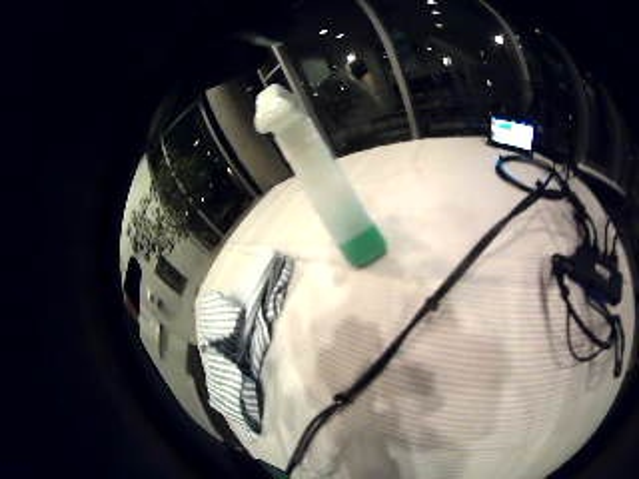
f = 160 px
Point 322,240 and point 456,316: distance?
[A] 3.6 inches
[B] 8.8 inches
[C] 2.3 inches
[D] 5.6 inches
[B]
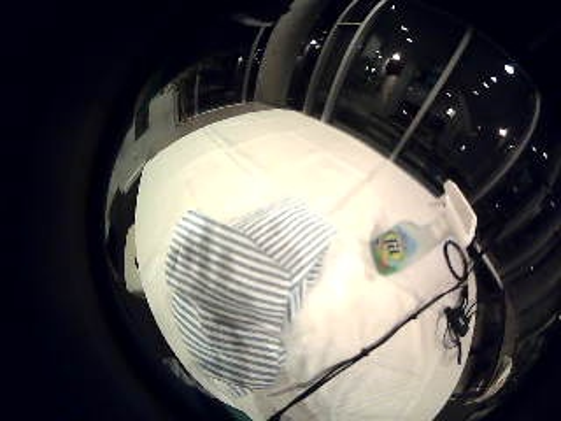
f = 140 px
Point 405,228 and point 216,253: distance?
[A] 10.3 inches
[B] 4.9 inches
[C] 1.1 inches
[D] 2.3 inches
[A]
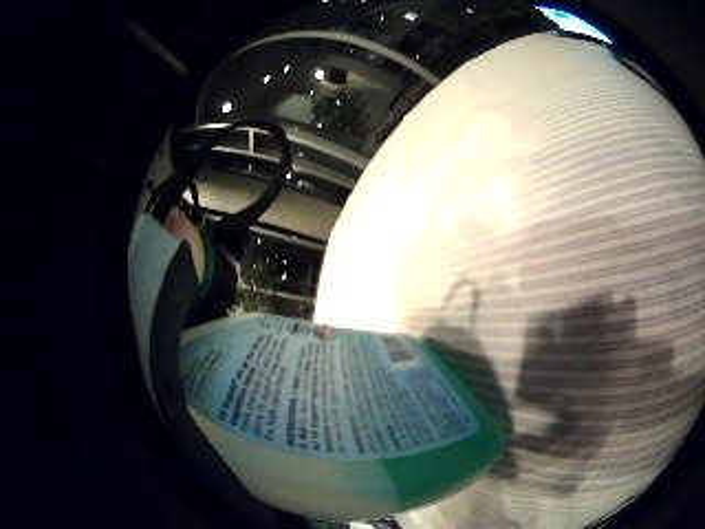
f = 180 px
Point 483,179 and point 481,261: distance?
[A] 0.3 inches
[B] 0.5 inches
[C] 1.1 inches
[D] 2.4 inches
[D]
